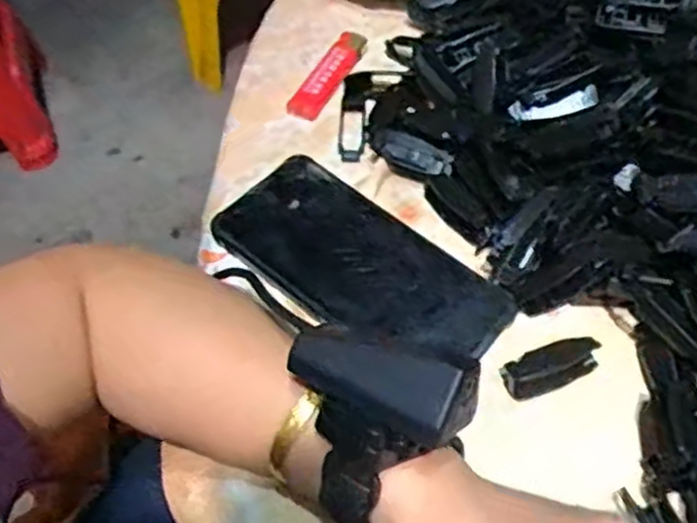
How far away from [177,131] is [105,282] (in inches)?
54.06

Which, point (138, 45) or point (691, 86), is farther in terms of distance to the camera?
point (138, 45)

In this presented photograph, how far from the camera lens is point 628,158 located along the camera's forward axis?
15.42 inches

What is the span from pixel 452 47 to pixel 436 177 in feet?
0.319

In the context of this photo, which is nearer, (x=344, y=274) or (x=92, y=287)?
(x=92, y=287)

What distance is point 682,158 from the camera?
36.7 centimetres

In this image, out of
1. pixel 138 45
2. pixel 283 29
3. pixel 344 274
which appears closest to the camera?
pixel 344 274

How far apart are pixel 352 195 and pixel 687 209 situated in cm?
18.0

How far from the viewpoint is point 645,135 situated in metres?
0.386

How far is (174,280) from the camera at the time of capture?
356 millimetres

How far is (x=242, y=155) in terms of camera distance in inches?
17.93

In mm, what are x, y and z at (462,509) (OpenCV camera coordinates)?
(43, 92, 270)

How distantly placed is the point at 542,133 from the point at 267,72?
19.7cm

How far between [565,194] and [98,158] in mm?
1366

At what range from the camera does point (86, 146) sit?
5.183 ft

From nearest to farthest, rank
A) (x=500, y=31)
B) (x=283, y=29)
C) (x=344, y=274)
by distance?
1. (x=344, y=274)
2. (x=500, y=31)
3. (x=283, y=29)

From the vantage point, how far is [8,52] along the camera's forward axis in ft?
4.451

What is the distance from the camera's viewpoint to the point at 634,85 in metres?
0.403

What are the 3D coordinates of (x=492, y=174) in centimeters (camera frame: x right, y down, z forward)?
(8.4, -5.1, 42.3)

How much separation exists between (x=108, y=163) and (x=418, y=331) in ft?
4.421

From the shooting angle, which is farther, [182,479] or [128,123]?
[128,123]

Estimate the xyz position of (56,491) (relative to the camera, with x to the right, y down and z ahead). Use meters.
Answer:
(-0.231, 0.182, 0.582)

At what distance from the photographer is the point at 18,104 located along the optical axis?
1423mm
